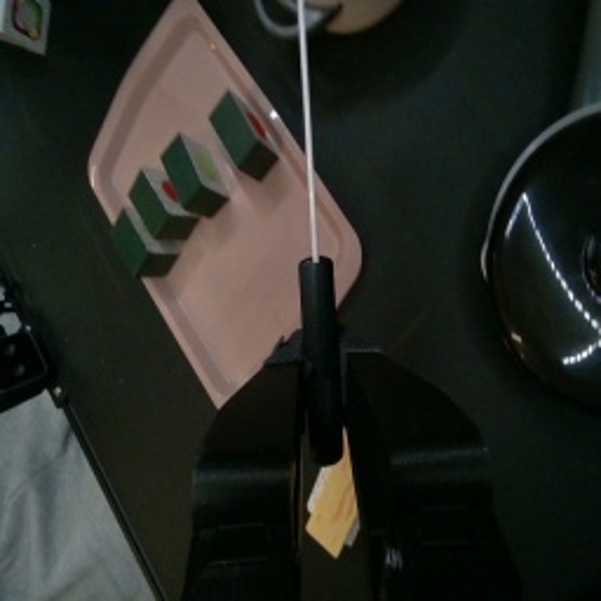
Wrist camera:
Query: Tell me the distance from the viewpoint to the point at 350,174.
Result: 25.9 cm
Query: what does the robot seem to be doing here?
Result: holding a thin rod by its black handle
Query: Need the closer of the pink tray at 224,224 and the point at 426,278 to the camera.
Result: the point at 426,278
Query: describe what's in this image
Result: A wrist-camera view of a black gripper holding a thin light rod by its black handle over a dark table, with a pink tray of green and white blocks and a shiny dark round lid or pan nearby.
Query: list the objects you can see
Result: A pink tray, green and white blocks, a dark round shiny lid or pan, a thin rod with a black handle, a yellow item, part of a cup-like object, some light fabric and black gripper fingers.
